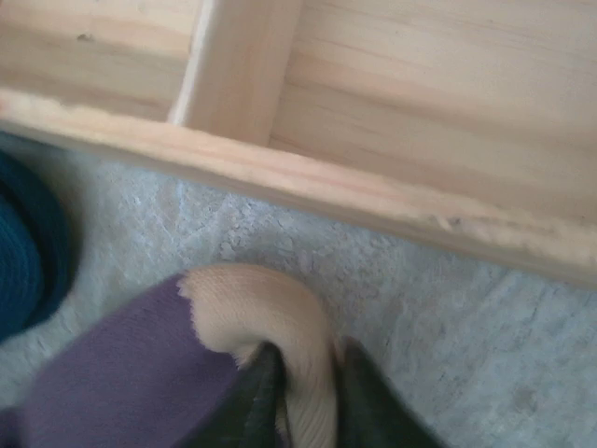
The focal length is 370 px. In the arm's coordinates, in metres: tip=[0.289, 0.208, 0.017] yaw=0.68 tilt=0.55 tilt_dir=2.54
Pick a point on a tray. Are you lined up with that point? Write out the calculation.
Tray: pixel (373, 200)
Going straight down, the gripper lands at: (309, 357)
Gap right in the image ≈ 0.016 m
Gap up in the image ≈ 0.036 m
Image right, in the arm's axes = (cos(yaw), sin(yaw)) = (cos(0.68), sin(0.68)) = (0.778, 0.629)
Image up, in the arm's axes = (-sin(yaw), cos(yaw)) = (-0.629, 0.778)
Move = gap right × image right + gap up × image up = 0.016 × (0.778, 0.629) + 0.036 × (-0.629, 0.778) = (-0.010, 0.038) m
Goal = tip + move = (0.289, 0.208) + (-0.010, 0.038) = (0.279, 0.246) m
Length of the move = √((-0.010)² + 0.038²) = 0.039 m
Lined up (within 0.02 m)? 0.039 ≥ 0.02, so no
